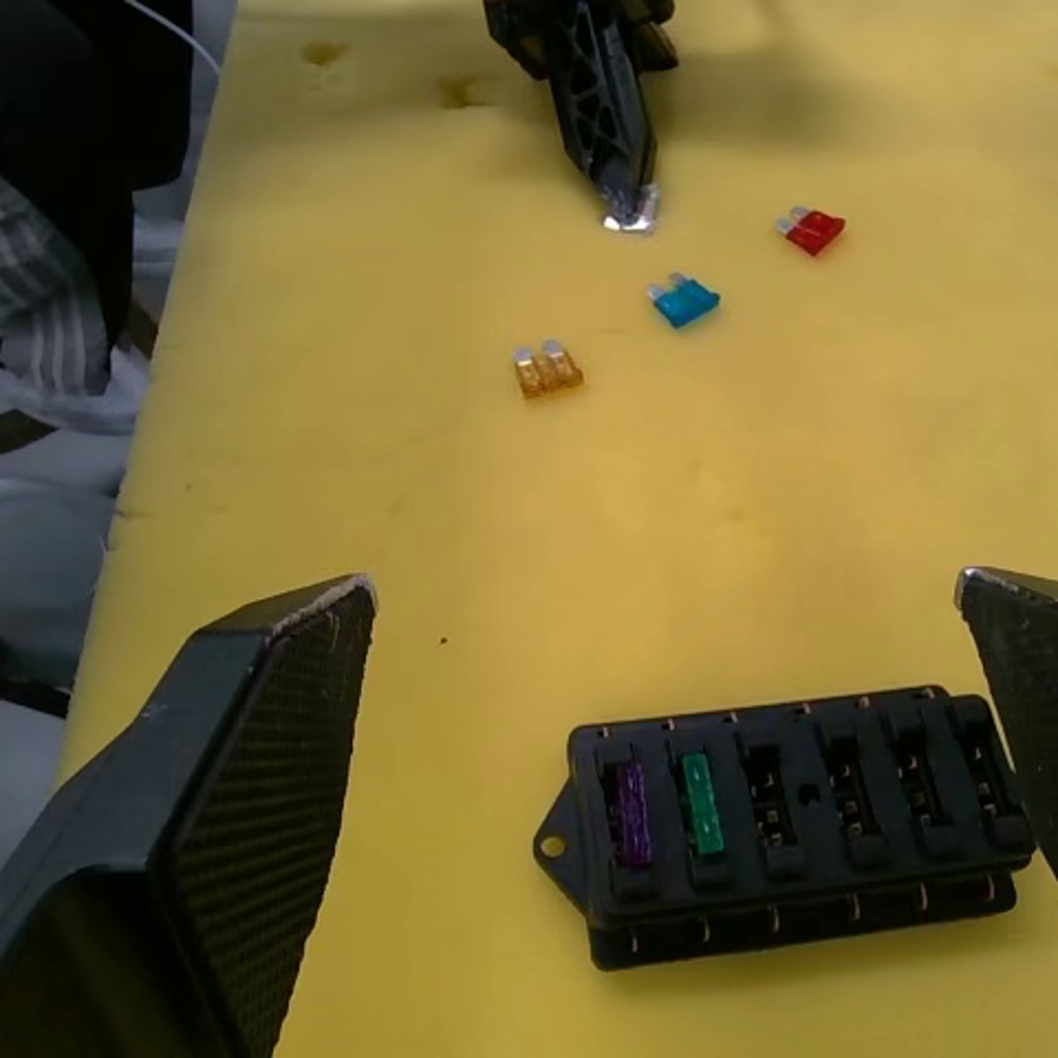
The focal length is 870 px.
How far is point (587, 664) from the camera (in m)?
0.22
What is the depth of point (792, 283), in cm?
29.0
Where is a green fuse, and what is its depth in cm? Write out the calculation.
Pixel: (695, 765)
Edges: (692, 755), (710, 853)
Size in pixels = √((710 − 692)² + (853 − 755)²) = 100 px
Real size ≈ 1.9 cm
Distance from the camera = focal length × real size ÷ size in pixels = 870 × 1.9 ÷ 100 = 16.5 cm
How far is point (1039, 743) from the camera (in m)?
0.09
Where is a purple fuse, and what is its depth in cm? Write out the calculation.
Pixel: (627, 776)
Edges: (631, 763), (636, 864)
Size in pixels = √((636 − 631)² + (864 − 763)²) = 101 px
Real size ≈ 2.0 cm
Distance from the camera = focal length × real size ÷ size in pixels = 870 × 2.0 ÷ 101 = 17.2 cm
